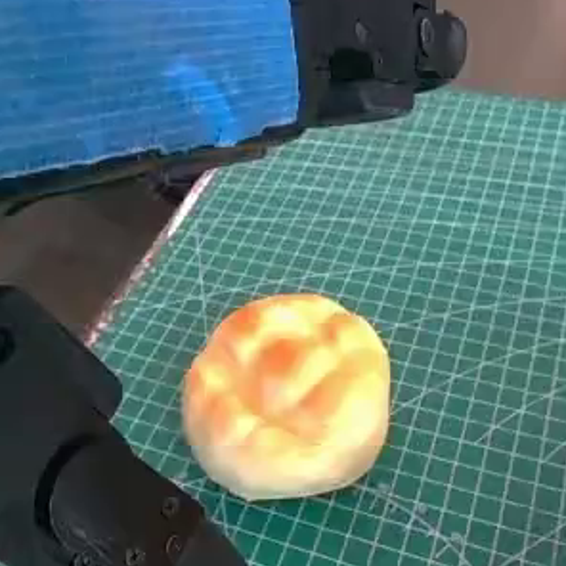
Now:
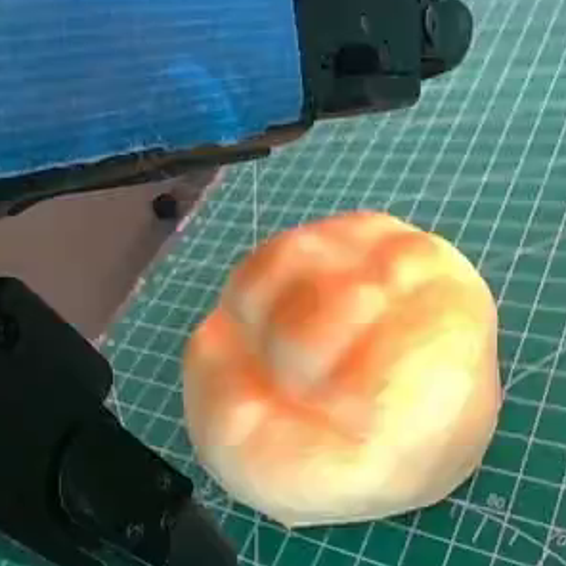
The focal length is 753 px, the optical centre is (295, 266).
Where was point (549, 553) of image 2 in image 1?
[415, 517]
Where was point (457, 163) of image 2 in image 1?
[354, 254]
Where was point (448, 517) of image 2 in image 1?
[353, 495]
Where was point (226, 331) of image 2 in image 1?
[224, 366]
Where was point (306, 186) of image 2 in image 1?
[241, 255]
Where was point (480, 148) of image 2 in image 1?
[370, 245]
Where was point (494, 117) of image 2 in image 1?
[379, 223]
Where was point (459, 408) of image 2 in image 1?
[374, 428]
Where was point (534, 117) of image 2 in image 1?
[407, 228]
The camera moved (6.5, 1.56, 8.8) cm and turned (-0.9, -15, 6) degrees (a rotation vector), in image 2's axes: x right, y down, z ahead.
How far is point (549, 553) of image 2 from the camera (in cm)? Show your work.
Same point in image 1: (415, 517)
Lens distortion: small
Without the rotation = (415, 517) rotated by (0.9, 15, -6) degrees = (658, 499)
Shift in x = 658 - 549 = 109 px
Pixels from centre = 658 - 295 = 363 px
Depth = (focal length * move right - pixels from centre * move ahead) / shift = (753 * 6.5 - 363 * 8.8) / 109 = (4894.5 - 3194.4) / 109 = 1700.1 / 109 = 15.6 cm
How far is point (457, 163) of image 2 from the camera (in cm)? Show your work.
Same point in image 1: (354, 254)
Lens distortion: small
Without the rotation = (354, 254) rotated by (0.9, 15, -6) degrees = (559, 224)
Shift in x = 559 - 457 = 102 px
Pixels from centre = 559 - 295 = 264 px
Depth = (focal length * move right - pixels from centre * move ahead) / shift = (753 * 6.5 - 264 * 8.8) / 102 = (4894.5 - 2323.2) / 102 = 2571.3 / 102 = 25.2 cm
